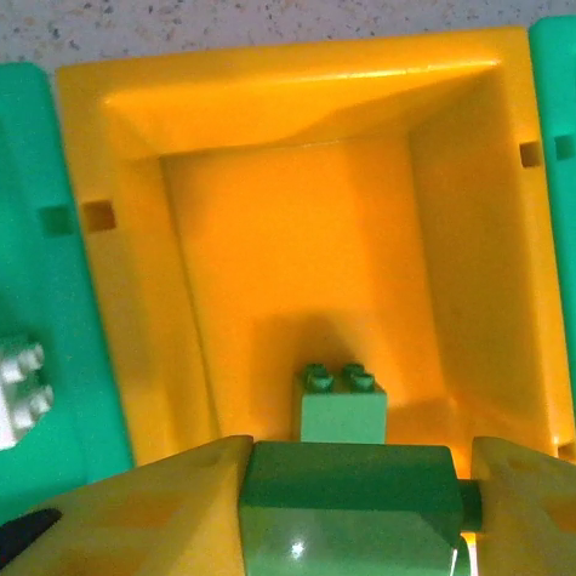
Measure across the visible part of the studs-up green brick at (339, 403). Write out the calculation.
Actual size ~ 3.2 cm
Edge pixels: (297, 403), (386, 403)
Size in pixels = 386 - 297 = 89 px
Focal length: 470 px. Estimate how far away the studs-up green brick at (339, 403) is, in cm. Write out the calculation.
Depth = focal length * actual size / size in pixels = 470 * 3.2 / 89 = 16.9 cm
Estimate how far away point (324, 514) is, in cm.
7.7
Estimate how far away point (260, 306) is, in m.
0.190
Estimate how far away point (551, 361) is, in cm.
13.7
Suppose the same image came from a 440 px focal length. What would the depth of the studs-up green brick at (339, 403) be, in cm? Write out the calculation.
Depth = focal length * actual size / size in pixels = 440 * 3.2 / 89 = 15.8 cm
